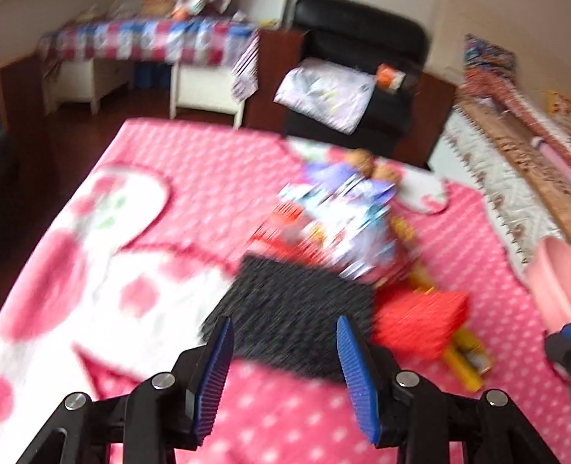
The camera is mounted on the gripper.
The pink polka-dot blanket at x=141, y=257 appears at a camera distance of 22.1 cm.
From where the picture was taken, the spot at x=204, y=313 is about 20.0 cm away.
The depth of the spot at x=217, y=305 is 18.8 cm.
